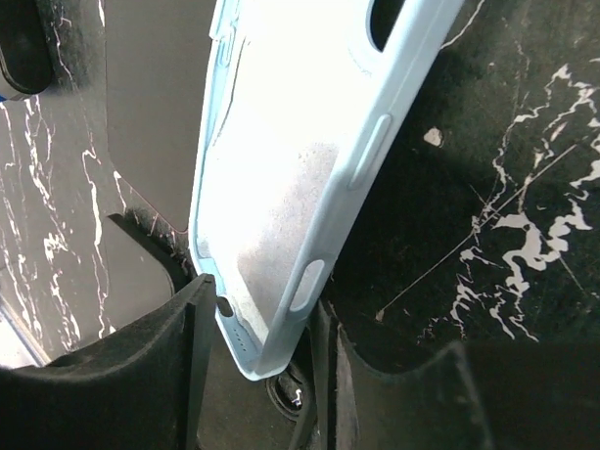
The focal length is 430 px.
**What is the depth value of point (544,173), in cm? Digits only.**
9.5

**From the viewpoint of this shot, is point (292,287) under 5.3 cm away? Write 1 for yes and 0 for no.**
0

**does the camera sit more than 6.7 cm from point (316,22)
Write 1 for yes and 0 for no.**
1

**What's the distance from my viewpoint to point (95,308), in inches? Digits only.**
12.8

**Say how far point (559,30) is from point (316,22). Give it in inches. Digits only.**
2.0

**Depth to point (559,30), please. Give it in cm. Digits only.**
8.6

